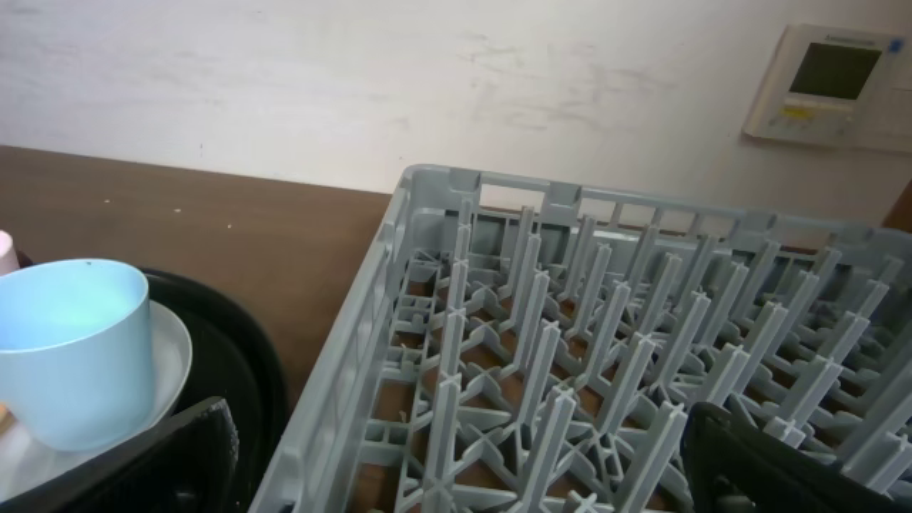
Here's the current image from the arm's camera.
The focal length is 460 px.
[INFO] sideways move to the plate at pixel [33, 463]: left by 0.221 m
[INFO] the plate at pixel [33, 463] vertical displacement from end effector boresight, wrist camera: down by 0.130 m
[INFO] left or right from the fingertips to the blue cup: left
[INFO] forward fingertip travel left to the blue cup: 0.095 m
